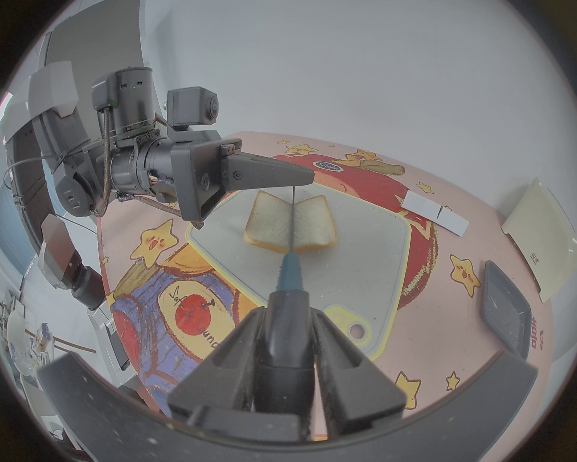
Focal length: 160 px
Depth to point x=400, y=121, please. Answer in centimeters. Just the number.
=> 26.1
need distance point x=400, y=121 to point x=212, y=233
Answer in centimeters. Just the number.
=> 44.0
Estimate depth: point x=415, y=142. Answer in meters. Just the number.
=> 0.269
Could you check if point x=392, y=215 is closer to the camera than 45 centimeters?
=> Yes
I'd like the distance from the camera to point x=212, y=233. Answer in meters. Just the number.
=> 0.180
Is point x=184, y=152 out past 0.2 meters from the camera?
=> No
